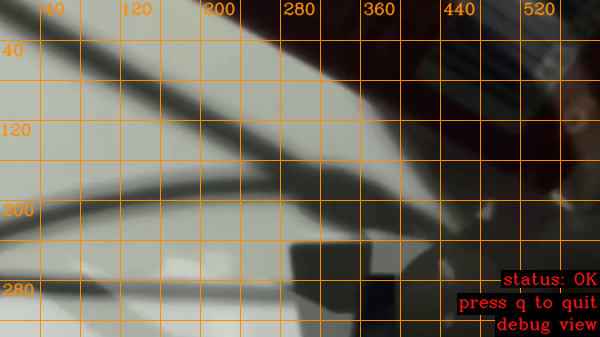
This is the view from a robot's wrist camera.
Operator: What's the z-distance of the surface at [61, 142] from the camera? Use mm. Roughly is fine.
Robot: 167
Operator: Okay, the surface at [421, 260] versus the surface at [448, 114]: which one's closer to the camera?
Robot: surface at [448, 114]
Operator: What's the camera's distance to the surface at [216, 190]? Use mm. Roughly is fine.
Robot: 170
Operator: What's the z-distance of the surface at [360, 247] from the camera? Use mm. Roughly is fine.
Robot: 174
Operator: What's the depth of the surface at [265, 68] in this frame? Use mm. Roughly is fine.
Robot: 155
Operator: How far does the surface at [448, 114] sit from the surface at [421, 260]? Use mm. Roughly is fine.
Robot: 67
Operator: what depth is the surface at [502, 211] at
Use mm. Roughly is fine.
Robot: 166
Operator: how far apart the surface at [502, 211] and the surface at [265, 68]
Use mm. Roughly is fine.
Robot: 58
